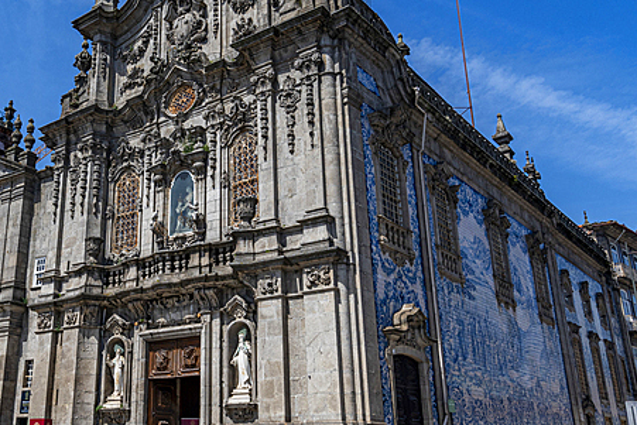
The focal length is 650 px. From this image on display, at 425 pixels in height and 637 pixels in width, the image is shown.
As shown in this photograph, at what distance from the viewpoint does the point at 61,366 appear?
860 inches

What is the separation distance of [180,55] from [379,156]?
8605mm

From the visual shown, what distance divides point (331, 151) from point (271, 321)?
17.5 feet

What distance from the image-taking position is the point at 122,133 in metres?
25.2

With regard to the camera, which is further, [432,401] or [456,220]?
[456,220]

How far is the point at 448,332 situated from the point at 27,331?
52.5 feet

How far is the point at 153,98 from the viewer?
24331mm

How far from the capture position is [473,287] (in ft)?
86.6

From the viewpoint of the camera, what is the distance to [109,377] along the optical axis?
21581mm

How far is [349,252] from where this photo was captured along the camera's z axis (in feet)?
60.4

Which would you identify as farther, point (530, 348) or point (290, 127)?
point (530, 348)

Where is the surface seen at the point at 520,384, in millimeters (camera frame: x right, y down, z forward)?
(7873, 6955, 27815)

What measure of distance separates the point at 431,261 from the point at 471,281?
13.8 ft

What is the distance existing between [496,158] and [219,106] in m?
15.4

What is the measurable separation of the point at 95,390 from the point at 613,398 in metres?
31.3

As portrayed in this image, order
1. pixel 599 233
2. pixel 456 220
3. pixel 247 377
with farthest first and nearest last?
pixel 599 233 → pixel 456 220 → pixel 247 377

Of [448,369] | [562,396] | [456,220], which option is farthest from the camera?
[562,396]

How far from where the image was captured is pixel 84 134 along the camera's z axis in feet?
82.6

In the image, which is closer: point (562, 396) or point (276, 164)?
point (276, 164)

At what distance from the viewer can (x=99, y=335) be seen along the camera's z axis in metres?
22.1

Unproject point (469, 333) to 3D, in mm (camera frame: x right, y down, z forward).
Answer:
(5219, 4370, 24519)

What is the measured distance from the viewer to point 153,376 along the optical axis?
20791 millimetres

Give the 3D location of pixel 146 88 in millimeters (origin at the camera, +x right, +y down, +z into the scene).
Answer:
(-6744, -4855, 24350)
